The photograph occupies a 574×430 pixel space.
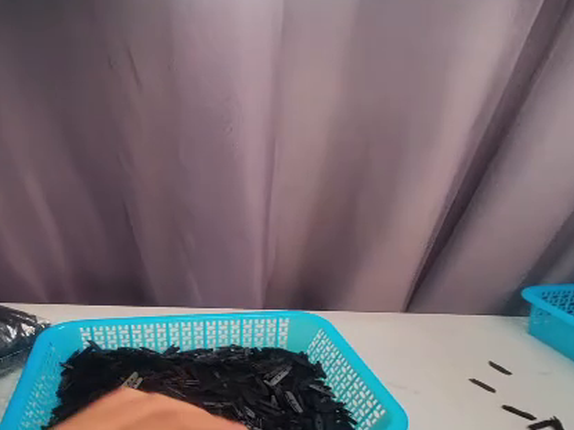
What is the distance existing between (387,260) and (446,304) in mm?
122

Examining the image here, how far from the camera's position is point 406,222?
0.51 metres

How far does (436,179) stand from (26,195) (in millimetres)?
438

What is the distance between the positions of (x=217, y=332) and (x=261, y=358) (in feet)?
0.19

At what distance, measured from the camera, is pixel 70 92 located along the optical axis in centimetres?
46.5

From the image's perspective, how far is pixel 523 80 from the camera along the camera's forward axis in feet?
1.58

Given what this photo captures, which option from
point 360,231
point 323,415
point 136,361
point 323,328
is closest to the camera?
point 323,415

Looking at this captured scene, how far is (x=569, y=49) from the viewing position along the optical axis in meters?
0.47

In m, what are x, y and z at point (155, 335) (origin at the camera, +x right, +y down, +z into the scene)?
(-0.126, 0.153, 0.393)

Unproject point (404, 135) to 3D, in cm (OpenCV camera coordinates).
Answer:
(10.0, -8.7, 46.8)

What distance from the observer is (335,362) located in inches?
14.71

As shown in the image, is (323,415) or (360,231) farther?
(360,231)

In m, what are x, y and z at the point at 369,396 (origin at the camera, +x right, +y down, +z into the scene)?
(0.069, 0.183, 0.318)

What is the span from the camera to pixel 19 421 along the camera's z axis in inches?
9.26

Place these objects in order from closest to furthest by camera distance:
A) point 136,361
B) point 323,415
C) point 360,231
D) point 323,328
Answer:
point 323,415 → point 136,361 → point 323,328 → point 360,231

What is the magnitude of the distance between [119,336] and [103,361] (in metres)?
0.04

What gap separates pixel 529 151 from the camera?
49.8 centimetres

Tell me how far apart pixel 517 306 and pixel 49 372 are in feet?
1.79

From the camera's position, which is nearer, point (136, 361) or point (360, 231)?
point (136, 361)

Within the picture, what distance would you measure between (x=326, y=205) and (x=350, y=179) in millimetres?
50

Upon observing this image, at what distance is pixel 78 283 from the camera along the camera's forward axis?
1.782ft

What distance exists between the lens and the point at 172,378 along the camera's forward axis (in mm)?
326
